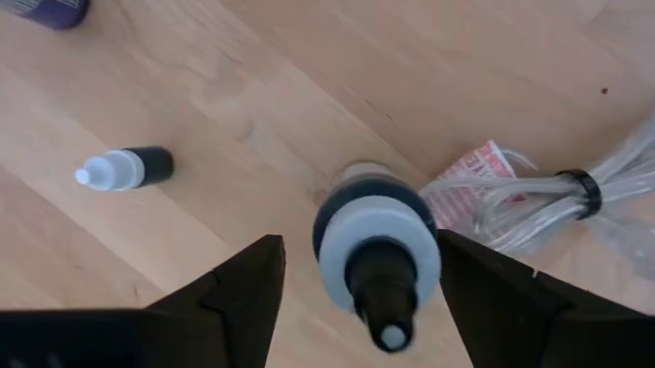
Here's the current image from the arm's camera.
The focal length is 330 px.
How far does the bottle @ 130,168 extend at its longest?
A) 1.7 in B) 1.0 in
A) 1.7 in
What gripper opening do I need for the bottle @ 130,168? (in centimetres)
1.8 cm.
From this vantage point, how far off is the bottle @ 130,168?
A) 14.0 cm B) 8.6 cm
A) 14.0 cm
